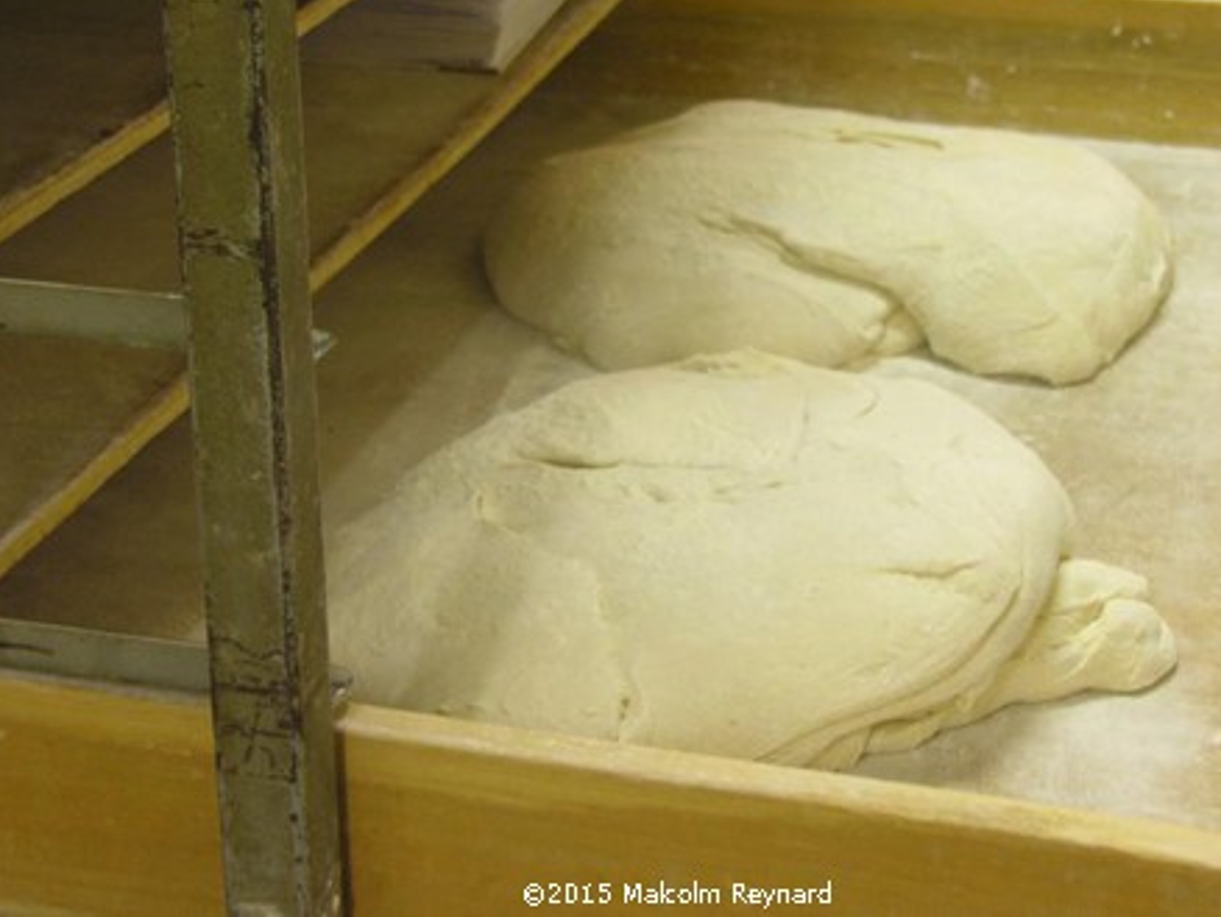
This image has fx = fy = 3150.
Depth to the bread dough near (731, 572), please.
It's 1.920 m away.
